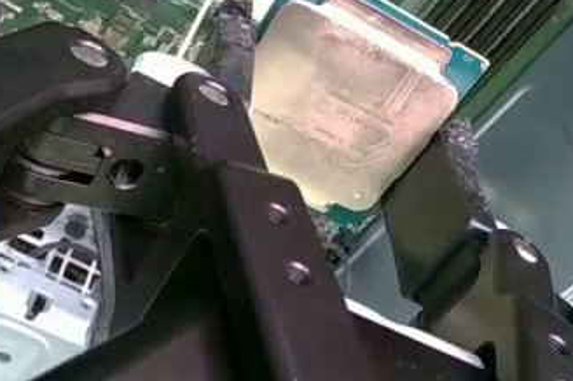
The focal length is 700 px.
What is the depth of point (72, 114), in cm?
9.7
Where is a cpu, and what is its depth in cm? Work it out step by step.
Position in the image: (362, 90)
Edge pixels: (255, 47), (424, 147)
Apparent size = √((424 − 255)² + (147 − 47)²) = 196 px
True size ≈ 4.2 cm
Distance = focal length × true size ÷ apparent size = 700 × 4.2 ÷ 196 = 15.0 cm
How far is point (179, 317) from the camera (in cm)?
7.5
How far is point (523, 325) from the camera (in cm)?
9.4
